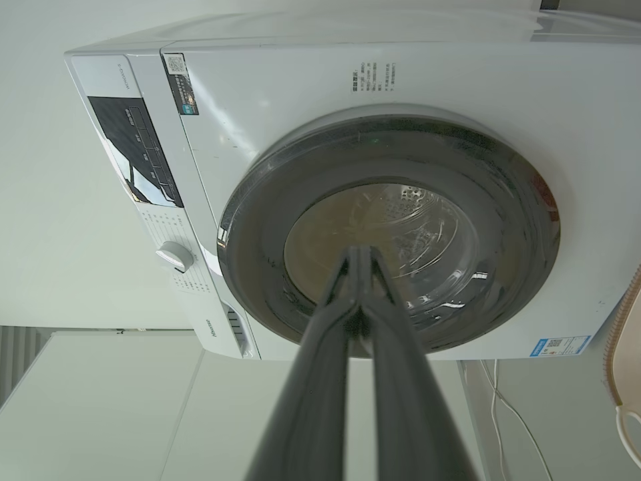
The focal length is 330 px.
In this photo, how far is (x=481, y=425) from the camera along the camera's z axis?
4.010 feet

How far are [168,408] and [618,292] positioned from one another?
188.4cm

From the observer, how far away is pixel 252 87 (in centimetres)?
37.3

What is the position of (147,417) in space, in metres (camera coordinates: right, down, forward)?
(-0.839, 0.864, 1.687)

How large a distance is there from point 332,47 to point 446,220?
1.025 feet

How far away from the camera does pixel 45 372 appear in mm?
2067

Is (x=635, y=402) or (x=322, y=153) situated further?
(x=635, y=402)

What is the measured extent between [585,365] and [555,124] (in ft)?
2.068

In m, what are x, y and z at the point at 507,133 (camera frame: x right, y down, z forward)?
(0.225, -0.130, 0.378)

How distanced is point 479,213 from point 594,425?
25.51 inches

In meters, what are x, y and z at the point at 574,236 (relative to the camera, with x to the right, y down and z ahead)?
(0.388, -0.006, 0.468)

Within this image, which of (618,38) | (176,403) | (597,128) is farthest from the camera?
(176,403)

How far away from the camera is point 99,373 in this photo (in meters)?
2.000

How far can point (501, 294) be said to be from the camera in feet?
1.686

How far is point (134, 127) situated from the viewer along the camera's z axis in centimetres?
42.5

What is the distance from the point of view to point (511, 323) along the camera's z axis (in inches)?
23.87

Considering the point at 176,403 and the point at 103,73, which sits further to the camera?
the point at 176,403

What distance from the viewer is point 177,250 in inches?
21.49

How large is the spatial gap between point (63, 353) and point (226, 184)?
92.14 inches

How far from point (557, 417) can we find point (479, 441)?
0.486 metres

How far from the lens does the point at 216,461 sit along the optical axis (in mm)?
1450

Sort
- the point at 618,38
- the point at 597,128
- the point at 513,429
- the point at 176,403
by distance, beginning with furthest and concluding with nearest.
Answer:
the point at 176,403 → the point at 513,429 → the point at 597,128 → the point at 618,38

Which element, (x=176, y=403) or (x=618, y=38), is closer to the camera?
(x=618, y=38)
